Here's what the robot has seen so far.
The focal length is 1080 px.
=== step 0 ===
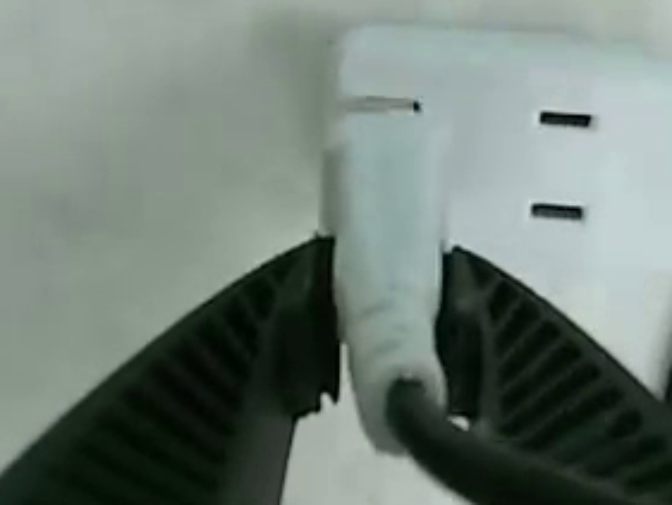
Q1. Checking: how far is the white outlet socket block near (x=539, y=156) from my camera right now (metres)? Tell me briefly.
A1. Depth: 0.145 m.

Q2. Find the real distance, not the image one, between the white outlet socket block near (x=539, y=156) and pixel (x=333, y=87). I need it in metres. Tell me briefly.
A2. Roughly 0.030 m in a straight line.

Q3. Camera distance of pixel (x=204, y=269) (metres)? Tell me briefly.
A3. Around 0.159 m.

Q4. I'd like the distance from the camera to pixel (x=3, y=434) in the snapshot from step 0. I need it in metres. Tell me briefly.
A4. 0.170 m.

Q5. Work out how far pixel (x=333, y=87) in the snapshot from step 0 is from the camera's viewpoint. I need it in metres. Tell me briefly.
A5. It's roughly 0.146 m from the lens.

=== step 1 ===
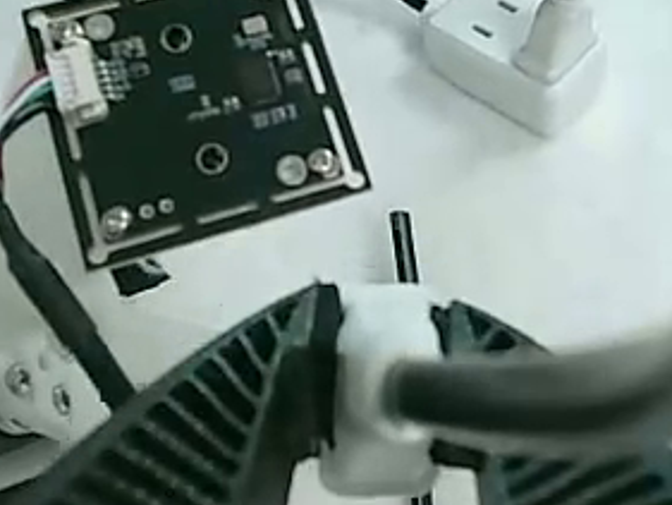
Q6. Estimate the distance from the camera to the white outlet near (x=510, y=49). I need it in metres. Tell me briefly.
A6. About 0.307 m from the camera.

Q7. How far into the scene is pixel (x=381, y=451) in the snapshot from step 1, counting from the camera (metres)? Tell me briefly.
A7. That's 0.128 m.

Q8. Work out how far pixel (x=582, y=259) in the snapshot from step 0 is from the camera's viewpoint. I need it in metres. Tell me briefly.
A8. Approximately 0.150 m.

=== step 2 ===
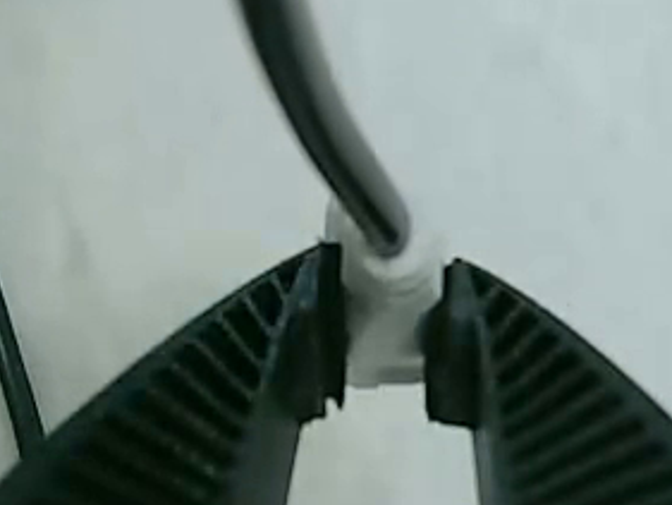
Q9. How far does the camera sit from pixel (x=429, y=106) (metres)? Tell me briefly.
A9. About 0.243 m from the camera.

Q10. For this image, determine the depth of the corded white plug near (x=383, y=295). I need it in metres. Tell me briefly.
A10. That's 0.135 m.

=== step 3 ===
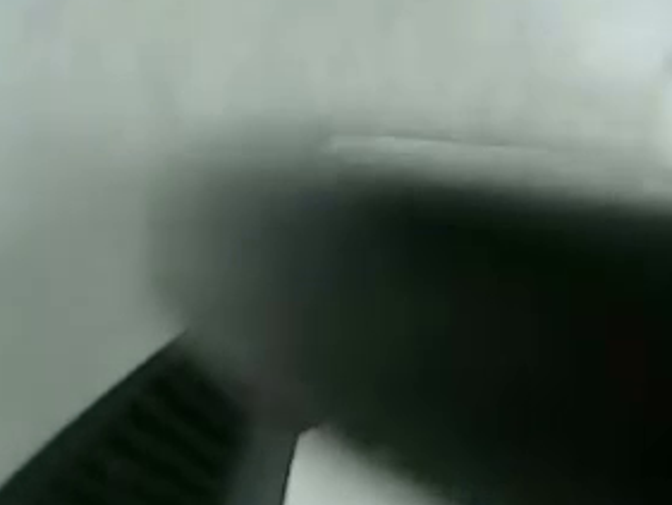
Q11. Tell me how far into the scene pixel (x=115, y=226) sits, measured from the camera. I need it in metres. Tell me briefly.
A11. Estimated at 0.153 m.

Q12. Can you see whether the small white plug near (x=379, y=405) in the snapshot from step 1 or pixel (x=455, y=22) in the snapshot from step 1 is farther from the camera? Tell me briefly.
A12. It's pixel (x=455, y=22) in the snapshot from step 1.

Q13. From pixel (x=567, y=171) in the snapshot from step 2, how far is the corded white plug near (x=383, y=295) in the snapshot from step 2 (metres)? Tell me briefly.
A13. Straight line: 0.106 m.

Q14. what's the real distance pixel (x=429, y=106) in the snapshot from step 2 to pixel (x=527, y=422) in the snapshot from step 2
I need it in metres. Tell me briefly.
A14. That's roughly 0.144 m.

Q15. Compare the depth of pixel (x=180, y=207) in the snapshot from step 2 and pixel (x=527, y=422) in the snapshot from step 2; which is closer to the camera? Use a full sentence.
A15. Pixel (x=527, y=422) in the snapshot from step 2 is the nearer one.

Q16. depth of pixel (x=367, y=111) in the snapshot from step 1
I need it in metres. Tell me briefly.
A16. I'd say 0.324 m.

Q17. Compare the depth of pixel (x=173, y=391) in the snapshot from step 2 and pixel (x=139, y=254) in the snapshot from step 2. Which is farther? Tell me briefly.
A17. I'd go with pixel (x=139, y=254) in the snapshot from step 2.

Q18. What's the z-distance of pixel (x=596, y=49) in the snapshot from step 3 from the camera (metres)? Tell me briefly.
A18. Looks like 0.150 m.

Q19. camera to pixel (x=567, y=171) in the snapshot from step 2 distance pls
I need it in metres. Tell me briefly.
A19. It's roughly 0.229 m from the lens.

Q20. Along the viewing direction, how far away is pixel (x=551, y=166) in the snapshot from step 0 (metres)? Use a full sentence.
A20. The camera is 0.145 m from pixel (x=551, y=166) in the snapshot from step 0.

